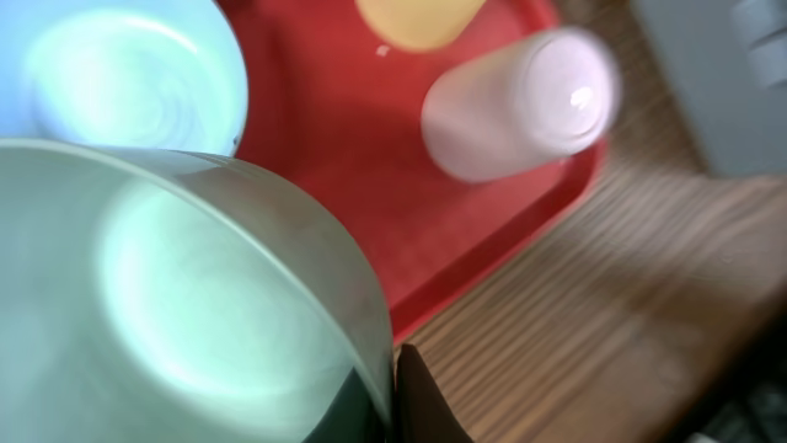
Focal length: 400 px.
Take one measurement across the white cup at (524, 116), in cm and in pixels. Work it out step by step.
Physical size ≈ 5.8 cm
Endpoints: (498, 49), (543, 163)
Apparent size = sqrt((543 - 498)^2 + (163 - 49)^2) = 123 px
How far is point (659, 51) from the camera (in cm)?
29.2
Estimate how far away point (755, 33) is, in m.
0.243
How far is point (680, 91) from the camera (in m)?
0.298
